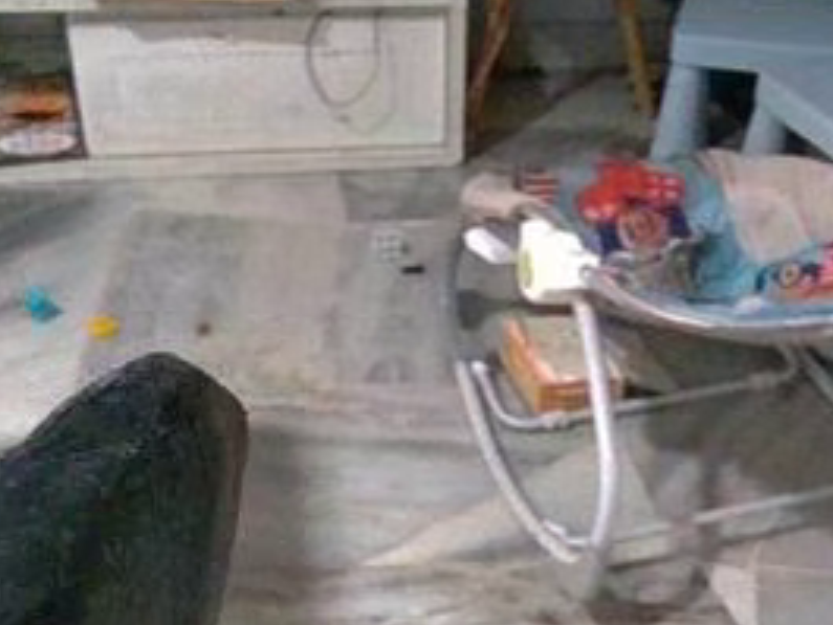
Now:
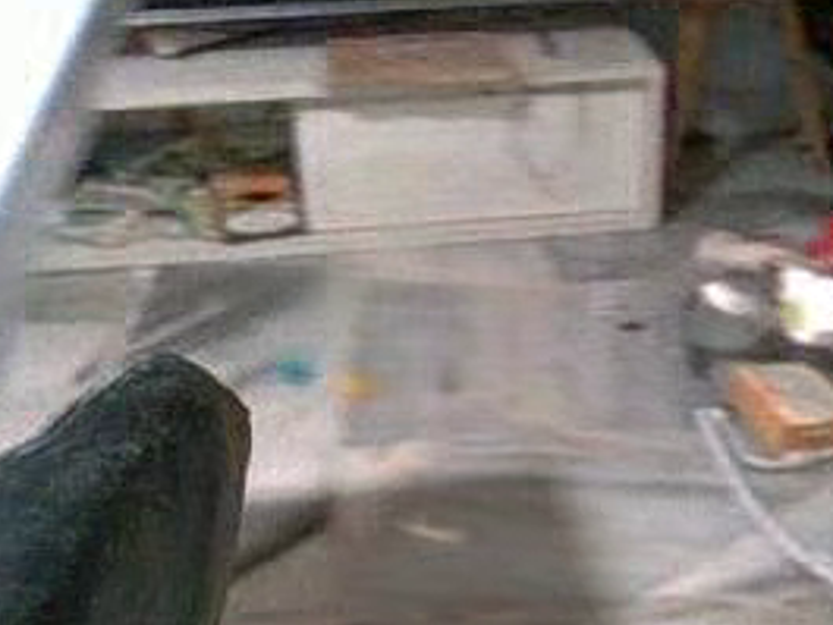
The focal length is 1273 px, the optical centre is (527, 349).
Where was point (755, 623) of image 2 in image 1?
[477, 595]
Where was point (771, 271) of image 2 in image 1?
[519, 221]
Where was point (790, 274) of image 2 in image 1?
[530, 226]
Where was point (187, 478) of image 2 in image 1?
on the gripper
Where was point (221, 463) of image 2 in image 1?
on the gripper
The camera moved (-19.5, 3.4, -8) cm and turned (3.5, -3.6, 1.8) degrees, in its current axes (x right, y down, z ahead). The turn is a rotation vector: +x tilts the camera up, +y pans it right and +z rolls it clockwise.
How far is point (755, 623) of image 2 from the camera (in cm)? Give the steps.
Match in image 1: (477, 595)
Lens distortion: small
Corrected for the turn = (477, 595) rotated by (-3.5, 3.6, -1.8) degrees = (566, 677)
Shift in x = 566 − 755 = -189 px
Pixels from centre = 566 − 527 = 39 px
Depth = (focal length × move right − pixels from centre × move ahead) ÷ shift = (1273 × (-19.5) − 39 × (-8)) ÷ (-189) = (-24823.5 − (-312)) ÷ (-189) = -24511.5 ÷ (-189) = 129.7 cm
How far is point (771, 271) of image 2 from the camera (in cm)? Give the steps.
Match in image 1: (519, 221)
Lens distortion: small
Corrected for the turn = (519, 221) rotated by (-3.5, 3.6, -1.8) degrees = (596, 298)
Shift in x = 596 − 771 = -175 px
Pixels from centre = 596 − 527 = 69 px
Depth = (focal length × move right − pixels from centre × move ahead) ÷ shift = (1273 × (-19.5) − 69 × (-8)) ÷ (-175) = (-24823.5 − (-552)) ÷ (-175) = -24271.5 ÷ (-175) = 138.7 cm
